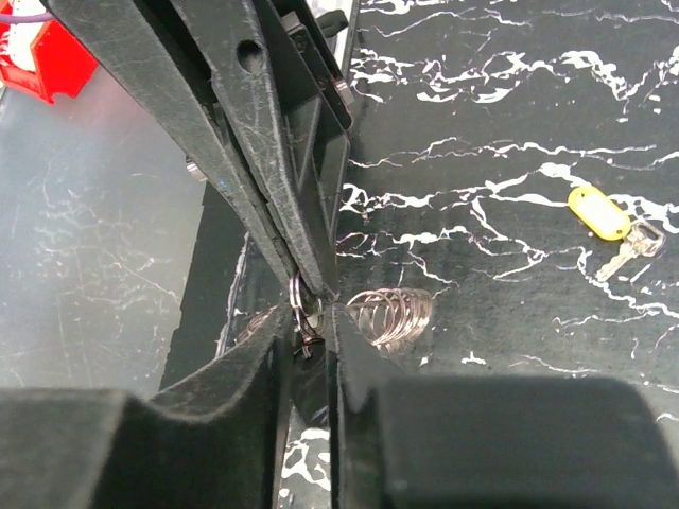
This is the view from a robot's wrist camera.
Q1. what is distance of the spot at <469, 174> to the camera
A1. 14.9 in

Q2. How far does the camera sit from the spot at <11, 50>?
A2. 21.9 in

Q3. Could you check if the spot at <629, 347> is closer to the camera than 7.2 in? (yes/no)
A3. No

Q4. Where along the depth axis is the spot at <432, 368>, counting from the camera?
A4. 13.2 in

